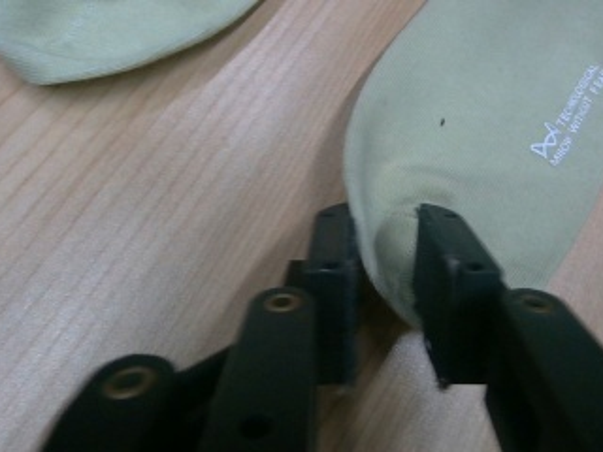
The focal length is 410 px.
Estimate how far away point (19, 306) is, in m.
0.099
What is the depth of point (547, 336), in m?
0.061
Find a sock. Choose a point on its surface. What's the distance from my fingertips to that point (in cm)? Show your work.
Where the fingertips would meet: pixel (381, 253), depth ~ 11.4 cm
Sock: pixel (498, 98), depth ~ 12.8 cm
Forward = object depth - fingertip depth = 12.8 - 11.4 = 1.4 cm
Right of the fingertips ~ 3.8 cm
Down from the fingertips ~ -4.8 cm
Distance = sqrt(forward**2 + right**2 + down**2) = sqrt(1.4**2 + 3.8**2 + (-4.8)**2) = 6.3 cm
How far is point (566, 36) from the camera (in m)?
0.138
